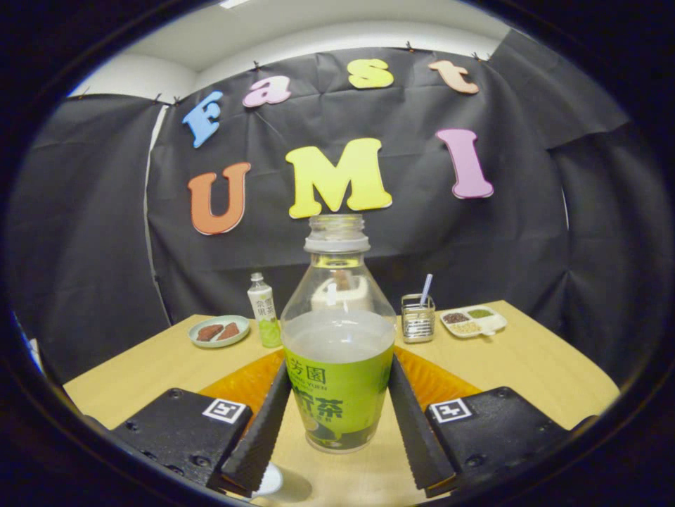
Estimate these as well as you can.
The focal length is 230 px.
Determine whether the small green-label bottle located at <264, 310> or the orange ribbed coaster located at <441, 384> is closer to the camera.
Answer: The closer one is the orange ribbed coaster.
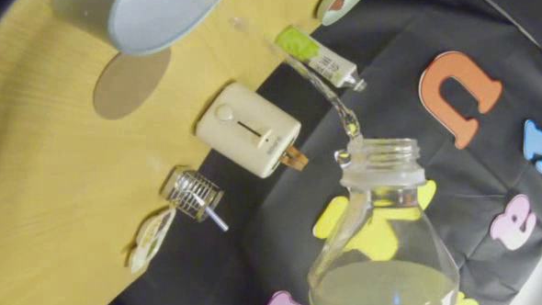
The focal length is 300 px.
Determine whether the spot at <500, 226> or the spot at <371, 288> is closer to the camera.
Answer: The closer one is the spot at <371, 288>.
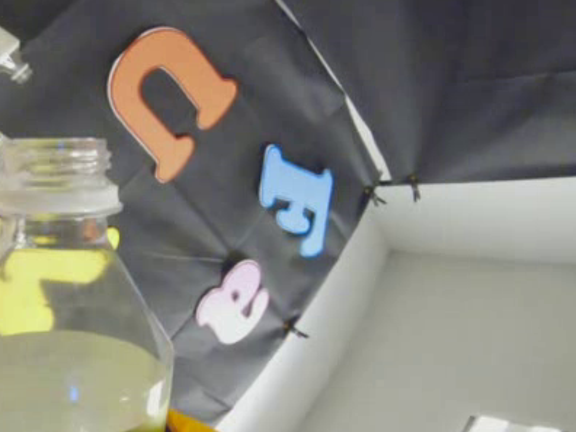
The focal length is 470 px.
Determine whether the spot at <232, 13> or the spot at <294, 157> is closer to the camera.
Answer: The closer one is the spot at <232, 13>.
